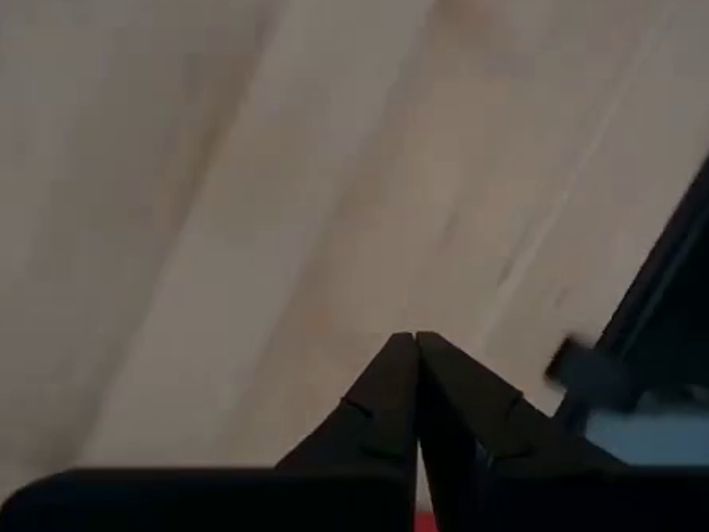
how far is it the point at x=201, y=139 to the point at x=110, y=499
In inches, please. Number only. 6.4
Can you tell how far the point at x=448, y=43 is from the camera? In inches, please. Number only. 7.7
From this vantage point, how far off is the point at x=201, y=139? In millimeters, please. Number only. 182
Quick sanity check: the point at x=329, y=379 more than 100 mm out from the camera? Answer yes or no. yes
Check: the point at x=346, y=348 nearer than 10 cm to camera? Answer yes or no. no
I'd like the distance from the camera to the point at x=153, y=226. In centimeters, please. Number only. 18.5
